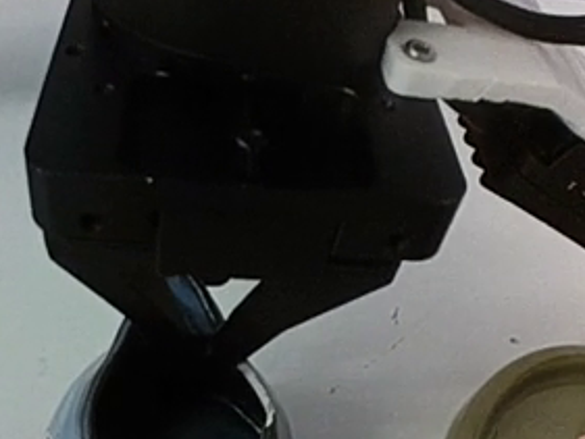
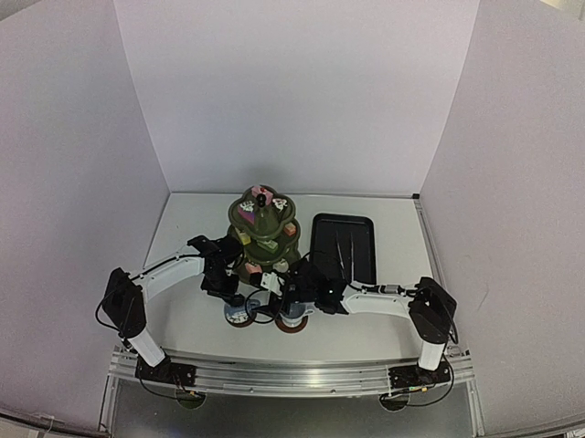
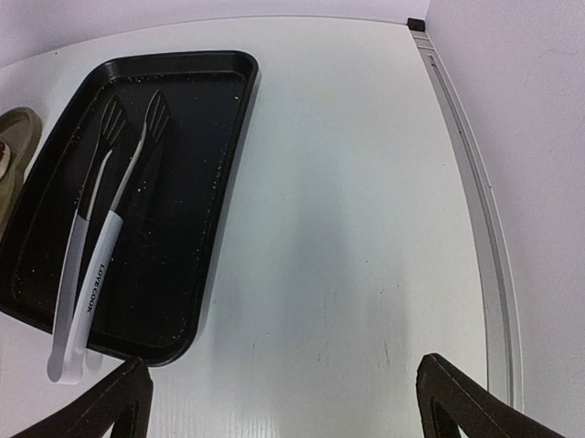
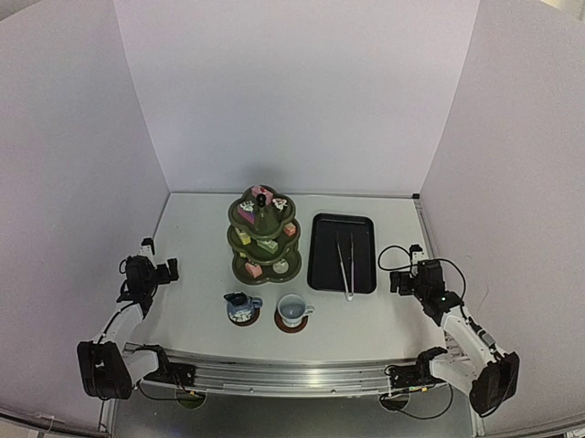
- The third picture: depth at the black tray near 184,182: 0.29 metres
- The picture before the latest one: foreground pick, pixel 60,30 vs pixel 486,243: pixel 486,243
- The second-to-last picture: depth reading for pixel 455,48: 0.35 metres
